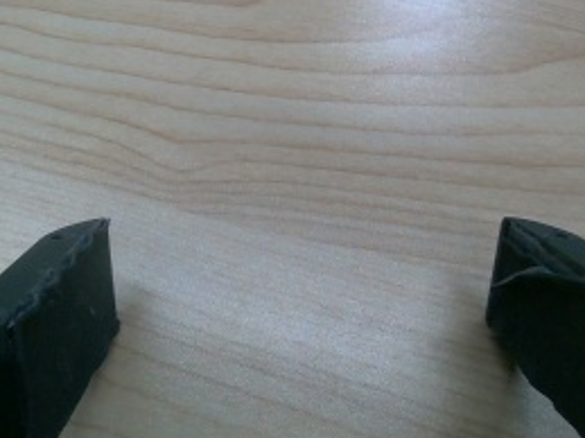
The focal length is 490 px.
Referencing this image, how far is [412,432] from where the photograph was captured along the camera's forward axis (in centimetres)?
9.8

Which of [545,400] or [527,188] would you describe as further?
[527,188]

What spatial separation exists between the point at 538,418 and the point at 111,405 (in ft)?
0.281

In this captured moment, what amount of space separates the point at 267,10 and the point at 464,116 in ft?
0.221

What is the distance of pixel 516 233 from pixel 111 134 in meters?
0.099

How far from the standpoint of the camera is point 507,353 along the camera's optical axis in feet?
0.350

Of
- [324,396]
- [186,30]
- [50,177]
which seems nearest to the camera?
[324,396]

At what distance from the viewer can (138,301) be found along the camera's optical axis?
0.351 feet

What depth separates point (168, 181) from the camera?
0.122 metres

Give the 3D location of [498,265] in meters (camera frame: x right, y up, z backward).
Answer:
(0.037, -0.008, -0.092)

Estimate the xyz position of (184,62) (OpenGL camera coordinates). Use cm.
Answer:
(-3.2, 4.6, -14.0)

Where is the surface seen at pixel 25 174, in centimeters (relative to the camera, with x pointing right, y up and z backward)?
(-6.8, 1.1, -12.1)

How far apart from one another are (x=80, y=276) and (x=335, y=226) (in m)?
0.061

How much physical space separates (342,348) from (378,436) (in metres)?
0.018

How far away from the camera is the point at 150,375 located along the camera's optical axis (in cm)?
10.0

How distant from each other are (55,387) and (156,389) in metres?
0.033

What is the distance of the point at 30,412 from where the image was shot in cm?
6.2

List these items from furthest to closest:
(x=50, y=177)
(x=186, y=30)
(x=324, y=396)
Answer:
(x=186, y=30)
(x=50, y=177)
(x=324, y=396)

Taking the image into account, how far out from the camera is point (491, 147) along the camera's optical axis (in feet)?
0.430

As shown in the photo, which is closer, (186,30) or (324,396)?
(324,396)

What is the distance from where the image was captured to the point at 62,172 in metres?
0.121

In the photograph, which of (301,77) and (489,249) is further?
(301,77)

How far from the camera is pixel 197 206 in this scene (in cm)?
11.9
